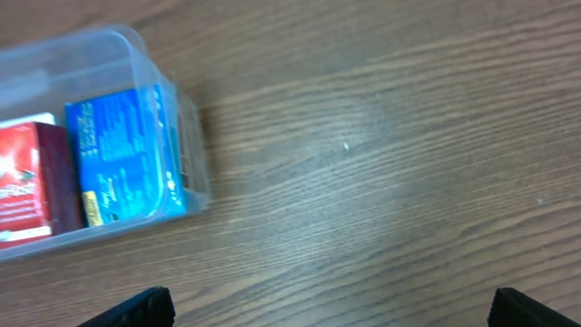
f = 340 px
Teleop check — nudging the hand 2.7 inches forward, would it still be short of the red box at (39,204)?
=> Yes
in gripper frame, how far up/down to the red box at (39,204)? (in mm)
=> down 39
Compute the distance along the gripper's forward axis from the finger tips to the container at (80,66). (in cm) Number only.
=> 18.4
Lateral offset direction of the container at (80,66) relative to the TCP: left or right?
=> left
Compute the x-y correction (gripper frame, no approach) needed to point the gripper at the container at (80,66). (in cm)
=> left 18.2, up 4.9
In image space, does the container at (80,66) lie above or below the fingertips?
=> Above
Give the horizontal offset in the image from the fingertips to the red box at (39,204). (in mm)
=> left 203
